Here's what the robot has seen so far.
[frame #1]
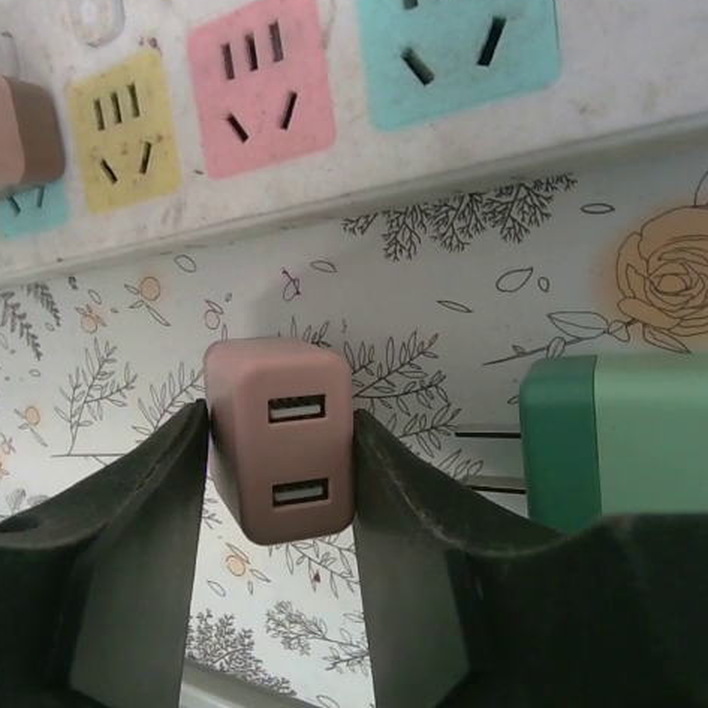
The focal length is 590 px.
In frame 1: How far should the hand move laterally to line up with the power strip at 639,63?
For the power strip at 639,63: 5.7 cm right.
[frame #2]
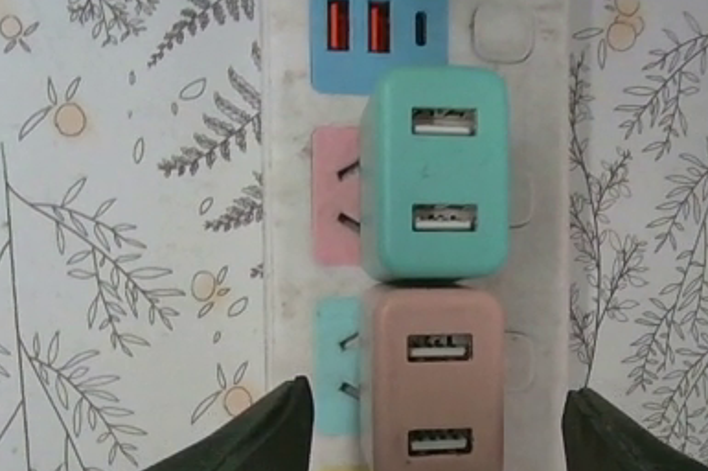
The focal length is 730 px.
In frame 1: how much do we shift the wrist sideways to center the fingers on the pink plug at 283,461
Close to 0.2 cm right.
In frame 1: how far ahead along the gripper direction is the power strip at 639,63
Estimated 1.1 cm.
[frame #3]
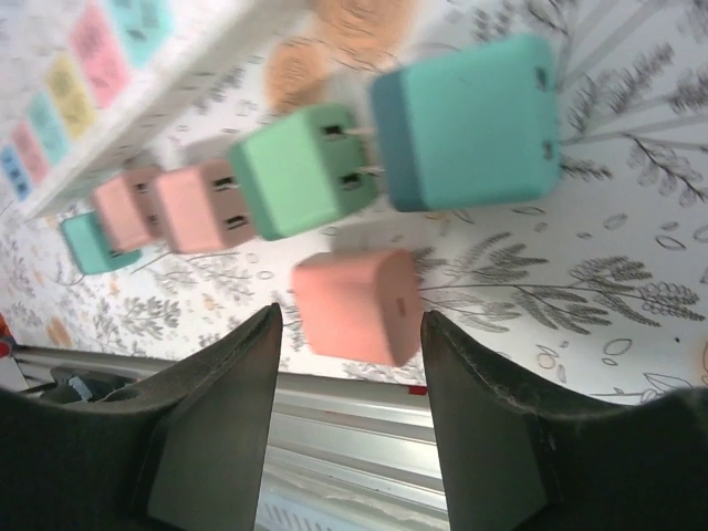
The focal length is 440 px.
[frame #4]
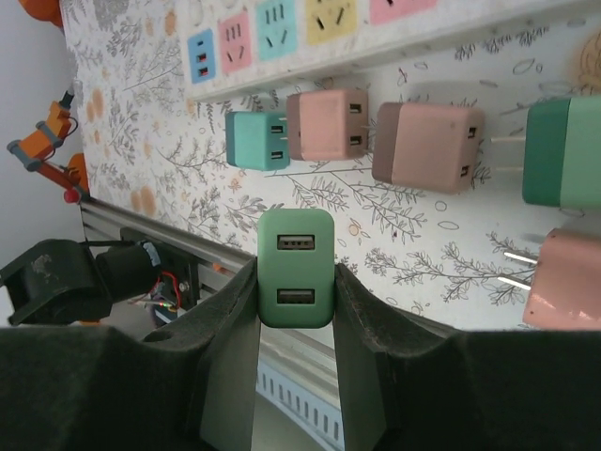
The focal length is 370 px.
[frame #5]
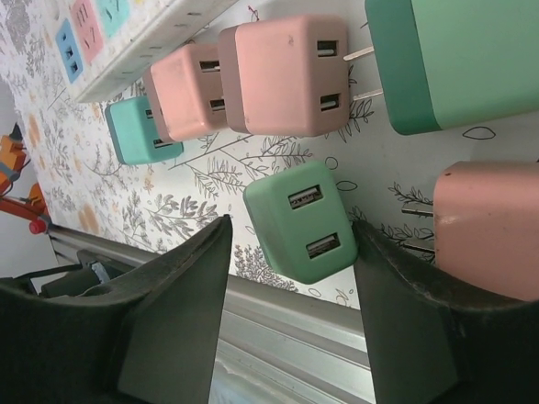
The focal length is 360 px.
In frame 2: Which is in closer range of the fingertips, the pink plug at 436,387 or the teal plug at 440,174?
The closer one is the pink plug.
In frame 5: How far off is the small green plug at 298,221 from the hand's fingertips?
The gap is 2.5 cm.
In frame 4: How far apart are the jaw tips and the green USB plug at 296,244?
Around 3.0 cm, I'd say.
